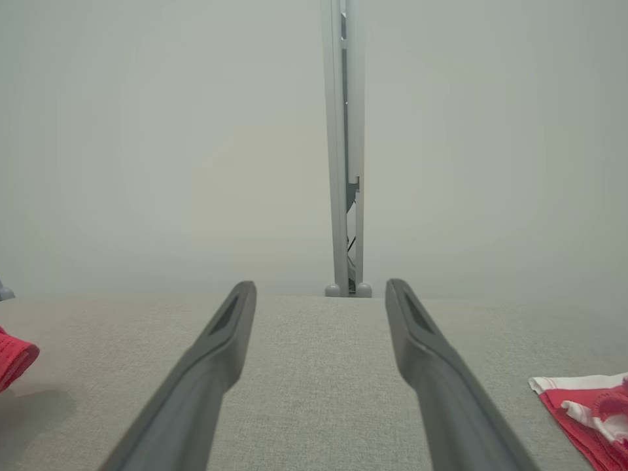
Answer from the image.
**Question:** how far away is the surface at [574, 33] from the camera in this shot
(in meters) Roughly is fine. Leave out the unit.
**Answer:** 0.54

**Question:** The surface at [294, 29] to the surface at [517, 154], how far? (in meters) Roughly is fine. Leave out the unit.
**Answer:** 0.49

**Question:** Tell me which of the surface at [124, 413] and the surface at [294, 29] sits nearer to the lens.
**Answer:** surface at [124, 413]

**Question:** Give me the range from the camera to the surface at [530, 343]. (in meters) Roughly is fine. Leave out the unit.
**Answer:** 0.37

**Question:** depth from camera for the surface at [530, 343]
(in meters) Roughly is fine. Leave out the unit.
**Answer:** 0.37

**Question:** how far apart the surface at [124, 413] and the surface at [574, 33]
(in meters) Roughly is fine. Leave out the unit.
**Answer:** 0.85

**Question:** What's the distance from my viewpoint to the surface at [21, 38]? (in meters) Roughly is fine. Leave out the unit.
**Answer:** 0.64

